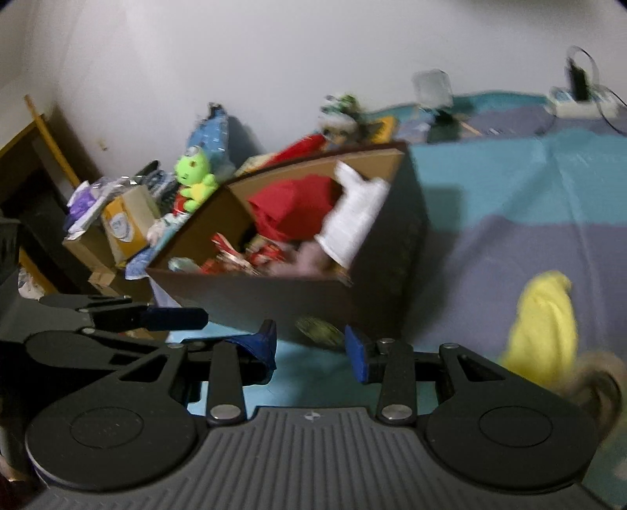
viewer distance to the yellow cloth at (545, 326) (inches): 5.9
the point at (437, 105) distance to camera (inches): 18.2
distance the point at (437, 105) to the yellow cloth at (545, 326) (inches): 18.2
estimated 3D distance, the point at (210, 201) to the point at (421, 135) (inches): 16.5
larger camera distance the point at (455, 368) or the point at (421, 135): point at (421, 135)
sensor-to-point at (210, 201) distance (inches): 17.1
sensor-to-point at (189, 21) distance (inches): 23.1
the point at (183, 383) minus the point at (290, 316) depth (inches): -6.1
